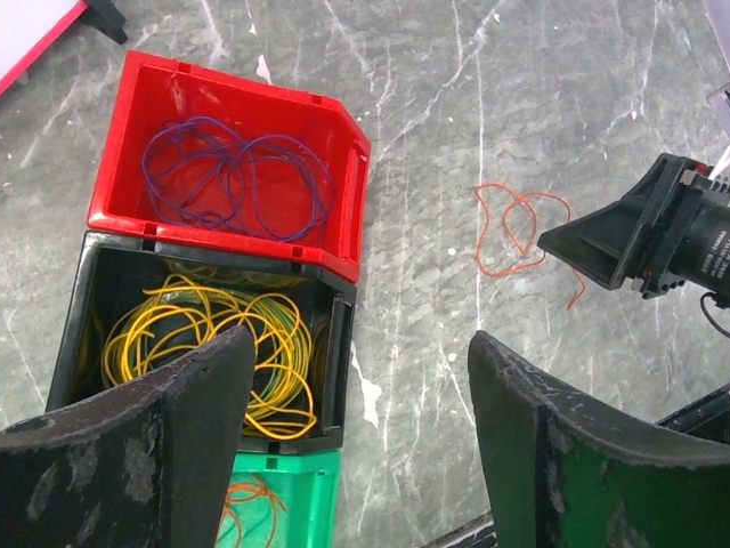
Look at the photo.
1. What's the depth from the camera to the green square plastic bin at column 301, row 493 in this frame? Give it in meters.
Around 0.349 meters
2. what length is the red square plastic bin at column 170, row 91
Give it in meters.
Around 0.182 meters
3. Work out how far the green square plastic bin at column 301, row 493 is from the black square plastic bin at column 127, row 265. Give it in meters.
Around 0.196 meters
